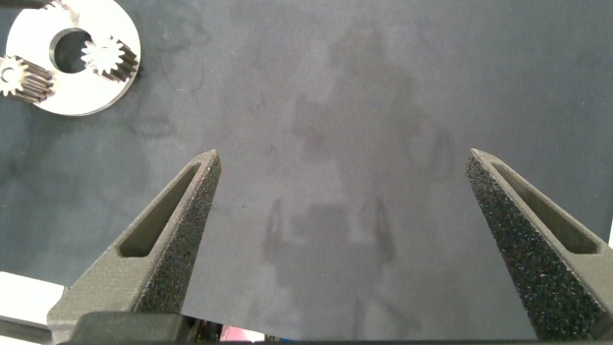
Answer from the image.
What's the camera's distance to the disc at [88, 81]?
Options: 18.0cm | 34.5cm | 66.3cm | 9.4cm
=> 34.5cm
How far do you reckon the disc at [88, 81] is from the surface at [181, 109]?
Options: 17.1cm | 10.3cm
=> 10.3cm
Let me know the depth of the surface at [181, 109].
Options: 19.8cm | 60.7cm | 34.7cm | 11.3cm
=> 34.7cm
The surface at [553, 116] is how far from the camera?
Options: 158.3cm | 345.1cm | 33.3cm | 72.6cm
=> 33.3cm
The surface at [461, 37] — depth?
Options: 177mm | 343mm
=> 343mm
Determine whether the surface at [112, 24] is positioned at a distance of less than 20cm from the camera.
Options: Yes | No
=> No
